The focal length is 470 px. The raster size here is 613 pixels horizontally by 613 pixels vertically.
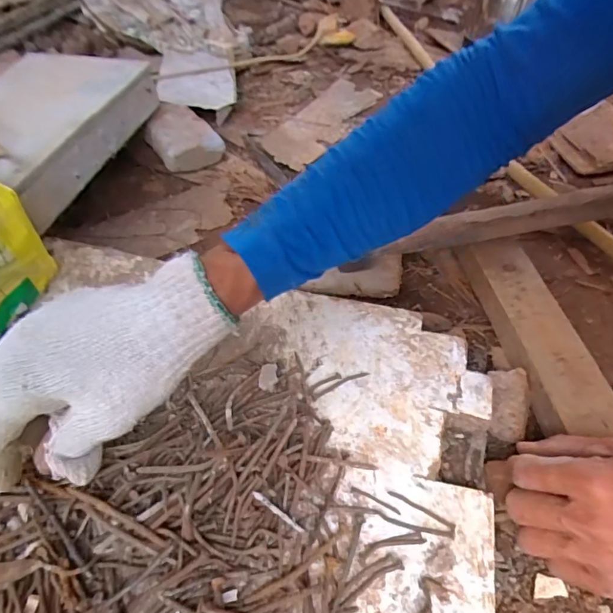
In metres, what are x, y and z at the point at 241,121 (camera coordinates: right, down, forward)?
(-0.095, -0.271, 0.700)

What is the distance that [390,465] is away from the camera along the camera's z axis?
13.06 inches

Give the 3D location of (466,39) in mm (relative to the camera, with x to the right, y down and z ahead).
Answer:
(297, -494, 877)

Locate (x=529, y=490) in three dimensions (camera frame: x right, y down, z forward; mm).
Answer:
(148, 122, 305)

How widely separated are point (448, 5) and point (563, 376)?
1.034 m

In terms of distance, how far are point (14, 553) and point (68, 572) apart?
41 millimetres

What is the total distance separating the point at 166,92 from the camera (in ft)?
2.304

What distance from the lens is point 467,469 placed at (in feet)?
1.154

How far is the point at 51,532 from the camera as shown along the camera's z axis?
0.286 m

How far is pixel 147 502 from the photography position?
30.1 centimetres

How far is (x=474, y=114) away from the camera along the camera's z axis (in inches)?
10.94

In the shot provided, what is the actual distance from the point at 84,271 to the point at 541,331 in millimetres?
415

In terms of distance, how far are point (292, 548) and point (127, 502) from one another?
108 millimetres

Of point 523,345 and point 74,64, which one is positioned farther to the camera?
point 74,64

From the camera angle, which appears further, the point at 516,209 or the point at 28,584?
the point at 516,209

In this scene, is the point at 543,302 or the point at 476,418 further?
the point at 543,302

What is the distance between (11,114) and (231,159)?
0.812 ft

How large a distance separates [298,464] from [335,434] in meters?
0.038

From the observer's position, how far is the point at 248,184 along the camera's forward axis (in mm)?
610

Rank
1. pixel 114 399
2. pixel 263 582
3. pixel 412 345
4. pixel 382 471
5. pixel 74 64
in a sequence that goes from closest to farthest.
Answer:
1. pixel 114 399
2. pixel 263 582
3. pixel 382 471
4. pixel 412 345
5. pixel 74 64

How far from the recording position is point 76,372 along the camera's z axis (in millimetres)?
248

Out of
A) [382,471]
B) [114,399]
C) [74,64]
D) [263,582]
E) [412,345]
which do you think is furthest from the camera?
[74,64]

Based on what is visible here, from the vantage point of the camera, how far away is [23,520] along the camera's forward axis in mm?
294
